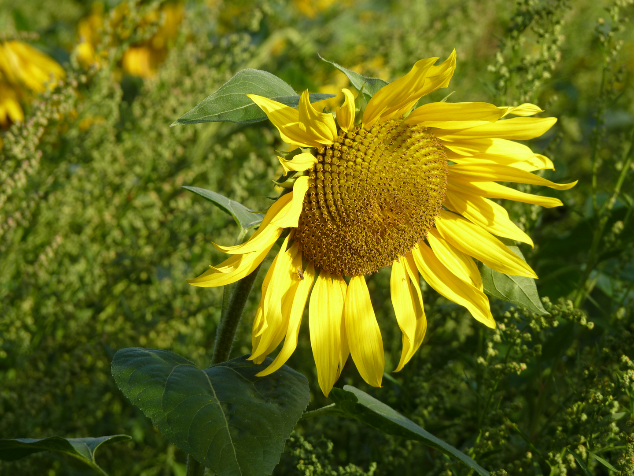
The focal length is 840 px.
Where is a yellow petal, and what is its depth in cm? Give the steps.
Pixel: (503, 175)
Endpoints: (449, 167), (575, 184)
Size in pixels = √((575 - 449)² + (184 - 167)²) = 127 px
True size ≈ 6.9 cm
Depth = focal length · true size / size in pixels = 840 · 6.9 / 127 = 45.6 cm
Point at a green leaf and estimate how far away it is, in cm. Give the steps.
Pixel: (239, 102)
Endpoints: (171, 123), (334, 95)
Size in pixels = √((334 - 171)² + (123 - 95)²) = 165 px
True size ≈ 7.9 cm
Depth = focal length · true size / size in pixels = 840 · 7.9 / 165 = 40.2 cm
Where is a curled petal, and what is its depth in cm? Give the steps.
Pixel: (481, 244)
Endpoints: (437, 217), (535, 277)
Size in pixels = √((535 - 437)² + (277 - 217)²) = 115 px
True size ≈ 6.4 cm
Depth = focal length · true size / size in pixels = 840 · 6.4 / 115 = 46.7 cm
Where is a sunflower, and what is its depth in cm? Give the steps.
Pixel: (385, 219)
Endpoints: (252, 340), (531, 105)
Size in pixels = √((531 - 252)² + (340 - 105)²) = 365 px
True size ≈ 19.5 cm
Depth = focal length · true size / size in pixels = 840 · 19.5 / 365 = 44.9 cm
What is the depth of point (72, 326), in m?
0.613
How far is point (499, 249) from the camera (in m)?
0.461
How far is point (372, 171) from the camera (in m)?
0.444
